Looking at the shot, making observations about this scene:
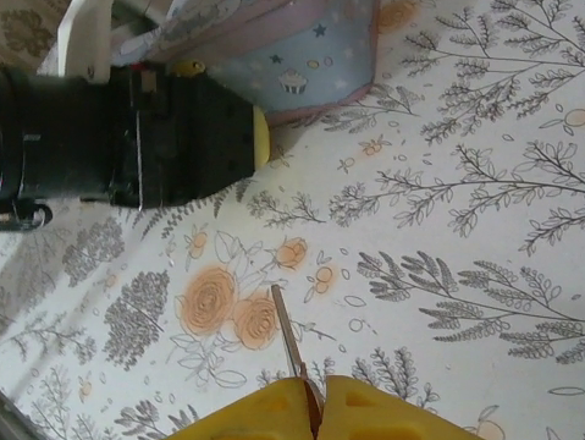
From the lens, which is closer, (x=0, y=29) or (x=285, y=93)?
(x=285, y=93)

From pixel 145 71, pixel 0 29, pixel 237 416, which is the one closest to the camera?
pixel 237 416

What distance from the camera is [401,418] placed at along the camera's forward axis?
0.237ft

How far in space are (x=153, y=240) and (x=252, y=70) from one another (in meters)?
0.138

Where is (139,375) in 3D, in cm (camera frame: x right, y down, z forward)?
(-8.7, 8.9, 27.3)

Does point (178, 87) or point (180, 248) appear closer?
point (178, 87)

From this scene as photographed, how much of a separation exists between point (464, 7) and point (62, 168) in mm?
222

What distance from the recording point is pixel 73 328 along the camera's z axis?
330 millimetres

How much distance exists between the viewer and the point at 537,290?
0.572 ft

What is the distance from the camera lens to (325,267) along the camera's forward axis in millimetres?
234

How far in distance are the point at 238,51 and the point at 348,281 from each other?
12.7 centimetres

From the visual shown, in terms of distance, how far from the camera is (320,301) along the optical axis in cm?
22.7

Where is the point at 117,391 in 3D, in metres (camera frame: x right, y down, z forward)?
(-0.101, 0.099, 0.277)

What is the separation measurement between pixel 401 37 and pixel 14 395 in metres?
0.350

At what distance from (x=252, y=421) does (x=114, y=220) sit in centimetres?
31.9

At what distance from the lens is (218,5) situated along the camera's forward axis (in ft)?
0.793

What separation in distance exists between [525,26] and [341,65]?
0.306 feet

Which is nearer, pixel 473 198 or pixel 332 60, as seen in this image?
pixel 473 198

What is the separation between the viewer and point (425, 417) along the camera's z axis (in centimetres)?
7.3

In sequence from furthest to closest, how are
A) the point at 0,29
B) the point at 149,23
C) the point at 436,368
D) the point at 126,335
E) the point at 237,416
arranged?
1. the point at 0,29
2. the point at 126,335
3. the point at 149,23
4. the point at 436,368
5. the point at 237,416

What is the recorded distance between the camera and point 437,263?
20.2 centimetres

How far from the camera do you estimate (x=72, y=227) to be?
394 millimetres

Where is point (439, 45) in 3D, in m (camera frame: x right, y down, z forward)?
(0.081, -0.096, 0.259)
